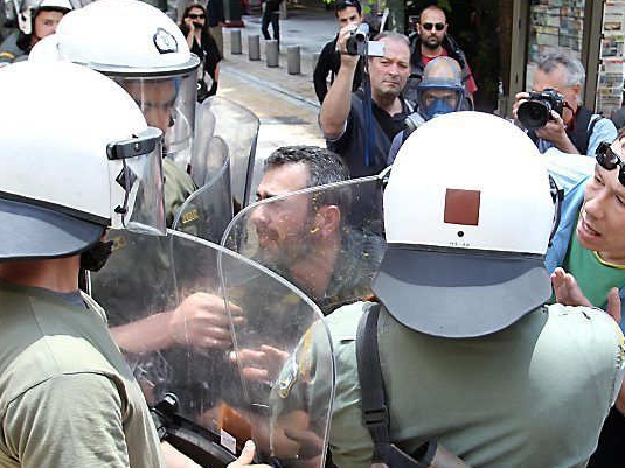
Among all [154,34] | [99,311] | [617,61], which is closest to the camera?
[99,311]

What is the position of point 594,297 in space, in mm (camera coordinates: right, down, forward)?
(768, 172, 2043)

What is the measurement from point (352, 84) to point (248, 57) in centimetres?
1400

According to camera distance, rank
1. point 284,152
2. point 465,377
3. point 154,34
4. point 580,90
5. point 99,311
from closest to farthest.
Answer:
point 465,377 < point 99,311 < point 284,152 < point 154,34 < point 580,90

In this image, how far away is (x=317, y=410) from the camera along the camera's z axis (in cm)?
138

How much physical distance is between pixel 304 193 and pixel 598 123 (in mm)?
2165

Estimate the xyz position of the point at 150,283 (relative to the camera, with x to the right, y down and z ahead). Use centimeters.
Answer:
(-38, 12, 190)

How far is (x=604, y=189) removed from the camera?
6.43 ft

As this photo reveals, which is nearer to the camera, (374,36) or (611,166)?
(611,166)

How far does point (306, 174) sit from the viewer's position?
225 cm

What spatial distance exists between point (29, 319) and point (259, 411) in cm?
49

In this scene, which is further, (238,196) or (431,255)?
(238,196)

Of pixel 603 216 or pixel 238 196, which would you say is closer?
pixel 603 216

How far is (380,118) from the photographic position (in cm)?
392

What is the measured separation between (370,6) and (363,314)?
1275cm

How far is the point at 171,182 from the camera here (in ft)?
8.90

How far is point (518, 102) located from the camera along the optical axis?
10.3ft

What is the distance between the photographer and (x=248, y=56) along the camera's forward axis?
676 inches

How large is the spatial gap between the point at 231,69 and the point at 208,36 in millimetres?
6548

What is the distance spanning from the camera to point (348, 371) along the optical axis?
54.0 inches

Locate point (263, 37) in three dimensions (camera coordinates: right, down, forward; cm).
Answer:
(-119, -491, 1990)

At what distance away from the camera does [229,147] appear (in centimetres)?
291

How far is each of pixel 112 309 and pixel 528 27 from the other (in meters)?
6.48
